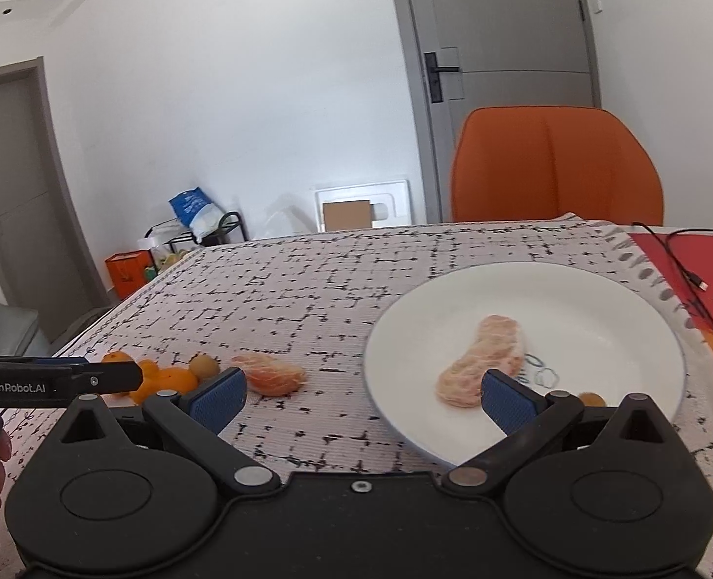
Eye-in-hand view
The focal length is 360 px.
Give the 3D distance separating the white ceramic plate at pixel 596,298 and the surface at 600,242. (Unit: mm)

167 millimeters

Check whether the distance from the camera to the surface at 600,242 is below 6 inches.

no

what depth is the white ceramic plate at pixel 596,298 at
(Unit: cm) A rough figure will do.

23 centimeters

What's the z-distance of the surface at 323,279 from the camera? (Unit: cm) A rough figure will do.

40 centimeters

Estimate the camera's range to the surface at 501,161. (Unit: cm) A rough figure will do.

64 centimeters

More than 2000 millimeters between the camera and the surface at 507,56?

no

